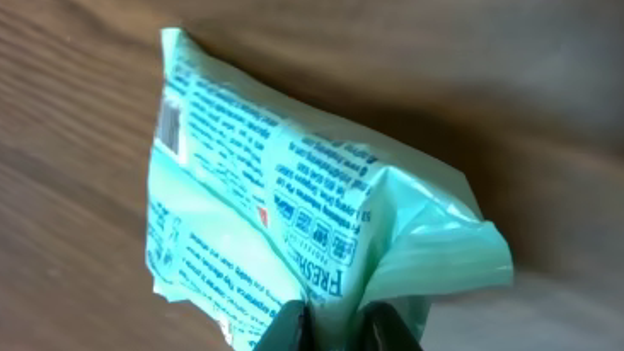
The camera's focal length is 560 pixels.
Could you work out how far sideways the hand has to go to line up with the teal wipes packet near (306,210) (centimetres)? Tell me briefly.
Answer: From here, 0.6 centimeters to the left.
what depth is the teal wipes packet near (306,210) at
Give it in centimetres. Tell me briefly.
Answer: About 11.1 centimeters.
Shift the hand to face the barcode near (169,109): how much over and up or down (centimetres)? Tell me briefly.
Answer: Translate 4.8 centimeters to the left and 1.1 centimeters up.
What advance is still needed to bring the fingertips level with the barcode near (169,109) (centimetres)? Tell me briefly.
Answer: Looks like 7.3 centimeters.
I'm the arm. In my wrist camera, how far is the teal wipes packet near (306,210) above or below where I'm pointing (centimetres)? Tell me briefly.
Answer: Nudge it 1.0 centimeters up.
